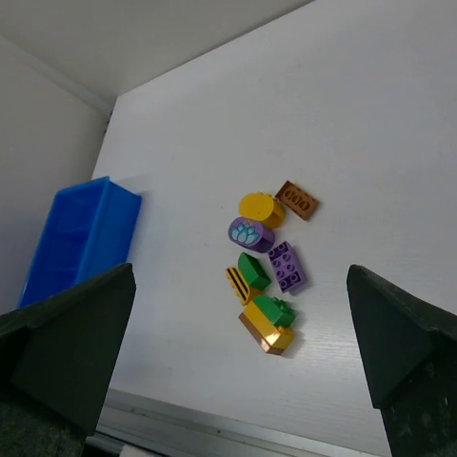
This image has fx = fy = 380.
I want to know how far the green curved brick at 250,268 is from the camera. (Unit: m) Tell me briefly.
Somewhere near 0.492 meters.

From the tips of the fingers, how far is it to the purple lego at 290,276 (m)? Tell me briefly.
About 0.321 meters straight-line.

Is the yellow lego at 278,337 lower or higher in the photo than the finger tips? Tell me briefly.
The yellow lego at 278,337 is lower in the photo.

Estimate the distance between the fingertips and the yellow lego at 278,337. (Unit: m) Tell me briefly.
The yellow lego at 278,337 is 0.309 meters away.

